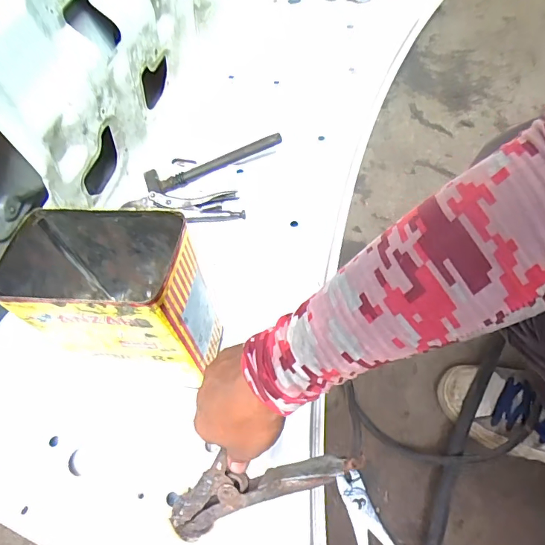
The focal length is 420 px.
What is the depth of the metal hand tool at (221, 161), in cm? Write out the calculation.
Opposite edges: (145, 183), (280, 143)
Real size parallel to the image plane ≈ 25.4 cm
Size in pixels = √((280 - 145)² + (183 - 143)²) = 141 px
Depth = focal length · real size / size in pixels = 420 · 25.4 / 141 = 75.7 cm
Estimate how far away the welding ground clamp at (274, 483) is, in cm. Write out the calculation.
Opposite edges: (177, 536), (360, 458)
Real size parallel to the image plane ≈ 18.2 cm
Size in pixels = √((360 - 177)² + (536 - 458)²) = 199 px
Depth = focal length · real size / size in pixels = 420 · 18.2 / 199 = 38.4 cm
